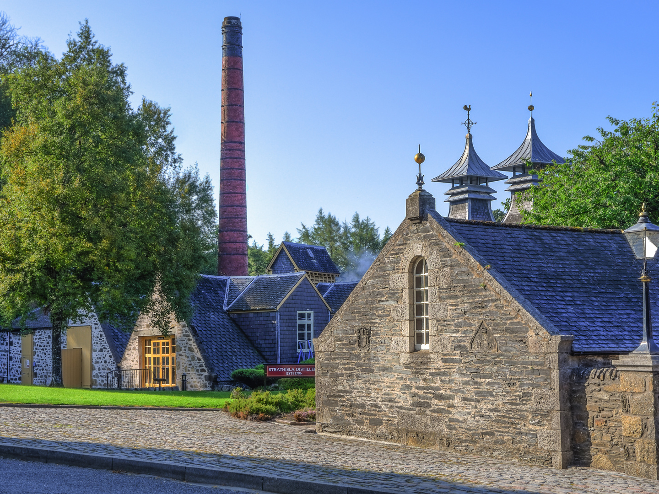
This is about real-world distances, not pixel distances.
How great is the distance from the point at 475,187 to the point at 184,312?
43.3 metres

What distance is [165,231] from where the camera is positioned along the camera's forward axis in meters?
33.1

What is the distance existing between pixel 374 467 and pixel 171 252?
2242 centimetres

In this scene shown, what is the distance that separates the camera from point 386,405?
1636 centimetres

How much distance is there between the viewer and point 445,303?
1505 cm

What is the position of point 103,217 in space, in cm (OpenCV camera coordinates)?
(-888, -114, 3048)

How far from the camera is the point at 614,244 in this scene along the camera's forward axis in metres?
17.0

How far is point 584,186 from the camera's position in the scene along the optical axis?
97.0 feet

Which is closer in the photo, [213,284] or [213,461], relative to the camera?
[213,461]

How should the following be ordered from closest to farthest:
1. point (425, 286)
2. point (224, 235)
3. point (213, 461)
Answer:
point (213, 461), point (425, 286), point (224, 235)

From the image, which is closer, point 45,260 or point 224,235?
point 45,260

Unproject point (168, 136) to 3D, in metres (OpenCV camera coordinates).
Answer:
(-10.77, -7.35, 51.76)

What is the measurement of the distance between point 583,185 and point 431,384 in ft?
56.4

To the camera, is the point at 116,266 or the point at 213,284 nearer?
the point at 116,266

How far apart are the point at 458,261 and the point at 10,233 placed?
2083cm

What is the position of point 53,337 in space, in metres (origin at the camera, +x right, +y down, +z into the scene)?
(-11.17, 3.66, 31.45)

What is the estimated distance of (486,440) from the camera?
13936 mm

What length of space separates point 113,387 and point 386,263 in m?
21.5

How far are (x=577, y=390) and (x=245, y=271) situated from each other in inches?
1339

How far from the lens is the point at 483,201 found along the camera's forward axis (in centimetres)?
7026

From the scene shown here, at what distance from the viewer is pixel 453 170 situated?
7162cm

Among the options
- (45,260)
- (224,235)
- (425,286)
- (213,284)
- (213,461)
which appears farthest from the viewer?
(224,235)

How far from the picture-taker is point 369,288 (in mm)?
17050
